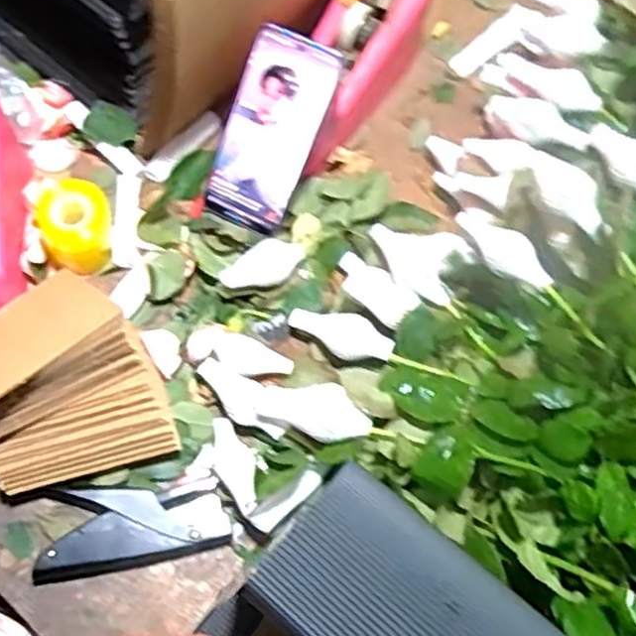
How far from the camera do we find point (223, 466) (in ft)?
1.909

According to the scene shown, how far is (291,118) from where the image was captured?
63.2 cm

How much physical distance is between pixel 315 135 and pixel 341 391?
0.210m

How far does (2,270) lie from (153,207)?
15.2 centimetres

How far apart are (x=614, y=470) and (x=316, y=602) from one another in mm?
260

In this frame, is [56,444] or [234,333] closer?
[56,444]

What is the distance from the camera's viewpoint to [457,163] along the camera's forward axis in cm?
70.0

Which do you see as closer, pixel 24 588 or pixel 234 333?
pixel 24 588

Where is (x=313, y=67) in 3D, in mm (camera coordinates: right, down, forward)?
(-10, -194, 611)

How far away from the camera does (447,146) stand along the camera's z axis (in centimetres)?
71.2

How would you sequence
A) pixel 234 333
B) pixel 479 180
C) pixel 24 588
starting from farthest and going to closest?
1. pixel 479 180
2. pixel 234 333
3. pixel 24 588

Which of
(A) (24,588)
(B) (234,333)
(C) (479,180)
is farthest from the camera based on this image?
(C) (479,180)

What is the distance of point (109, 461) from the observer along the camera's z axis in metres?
0.558

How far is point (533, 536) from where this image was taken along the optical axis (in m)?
0.579

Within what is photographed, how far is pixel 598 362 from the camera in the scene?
1.803ft

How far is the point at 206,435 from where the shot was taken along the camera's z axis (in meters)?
0.596

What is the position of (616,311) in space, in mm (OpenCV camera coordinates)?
(184, -2, 529)

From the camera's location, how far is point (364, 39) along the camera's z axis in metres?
0.676

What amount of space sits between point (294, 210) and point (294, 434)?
0.675 feet

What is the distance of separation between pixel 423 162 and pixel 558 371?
0.806ft

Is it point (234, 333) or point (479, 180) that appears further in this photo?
point (479, 180)

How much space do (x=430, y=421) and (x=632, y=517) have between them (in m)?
0.142

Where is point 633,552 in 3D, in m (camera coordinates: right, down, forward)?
(0.205, 0.160, 0.543)
